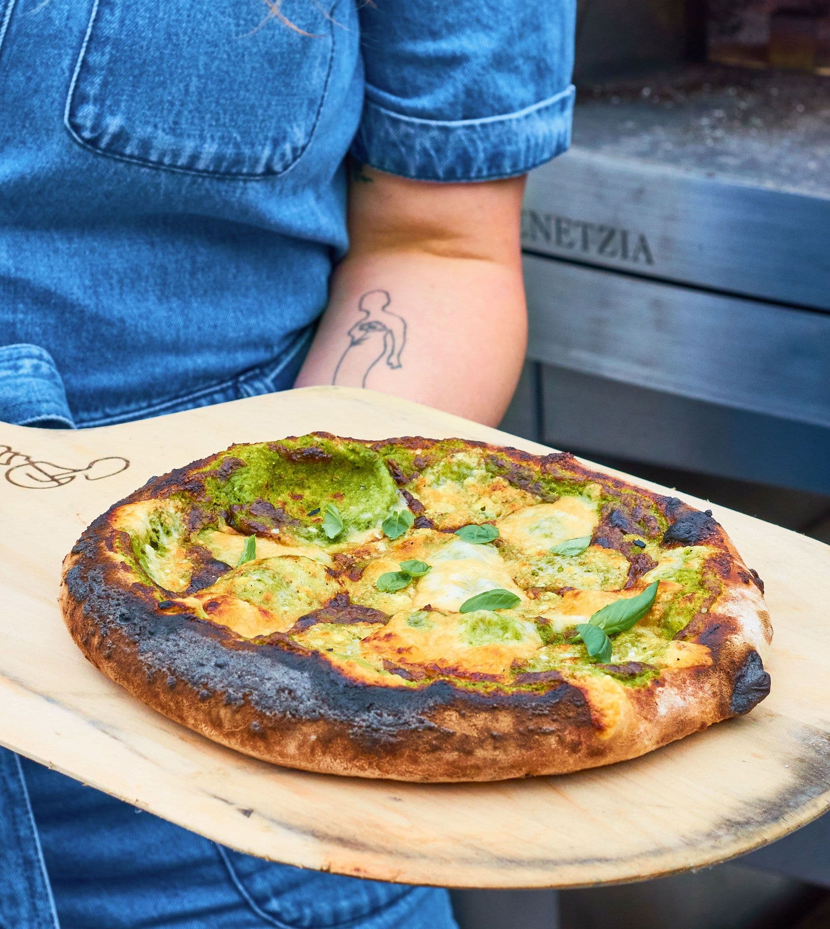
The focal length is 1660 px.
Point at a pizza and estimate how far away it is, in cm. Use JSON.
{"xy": [417, 606], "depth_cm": 67.8}
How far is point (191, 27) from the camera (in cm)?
81.0
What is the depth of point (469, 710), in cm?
62.1
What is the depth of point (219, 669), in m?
0.635
